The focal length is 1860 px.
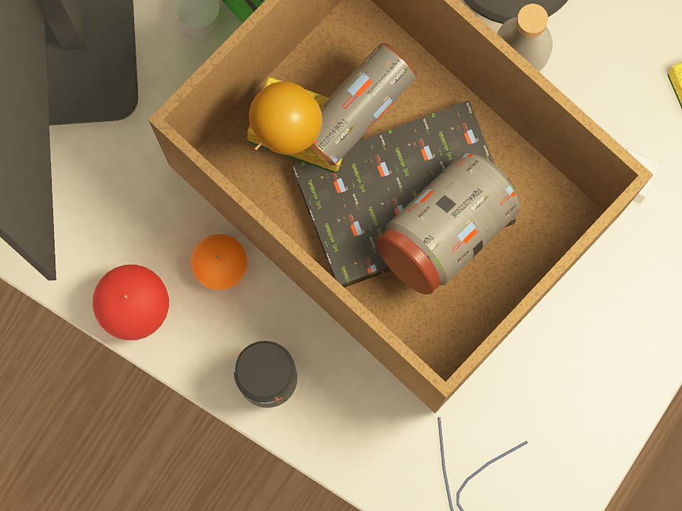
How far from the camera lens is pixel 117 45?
206.1cm

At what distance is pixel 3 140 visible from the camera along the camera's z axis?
1633mm

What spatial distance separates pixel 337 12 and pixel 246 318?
1.173 ft

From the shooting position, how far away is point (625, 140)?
205.4 cm

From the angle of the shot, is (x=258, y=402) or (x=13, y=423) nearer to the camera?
(x=258, y=402)

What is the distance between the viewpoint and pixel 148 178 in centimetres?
204.8

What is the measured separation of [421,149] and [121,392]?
0.796 meters

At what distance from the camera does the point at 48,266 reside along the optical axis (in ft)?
6.070

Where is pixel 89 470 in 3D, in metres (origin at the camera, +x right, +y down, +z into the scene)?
(-0.353, 0.302, 2.615)

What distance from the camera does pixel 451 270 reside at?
75.34 inches

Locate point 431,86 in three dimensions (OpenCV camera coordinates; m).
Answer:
(0.100, -0.188, 2.061)

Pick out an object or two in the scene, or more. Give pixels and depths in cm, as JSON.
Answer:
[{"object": "jar", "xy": [448, 223], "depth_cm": 190.2}]

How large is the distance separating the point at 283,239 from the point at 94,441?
2.962ft

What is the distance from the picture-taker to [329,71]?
2.063m

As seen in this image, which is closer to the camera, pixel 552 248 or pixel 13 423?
pixel 552 248

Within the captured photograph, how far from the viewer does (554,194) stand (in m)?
2.041

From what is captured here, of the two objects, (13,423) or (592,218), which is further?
(13,423)

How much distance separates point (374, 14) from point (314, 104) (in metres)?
0.230
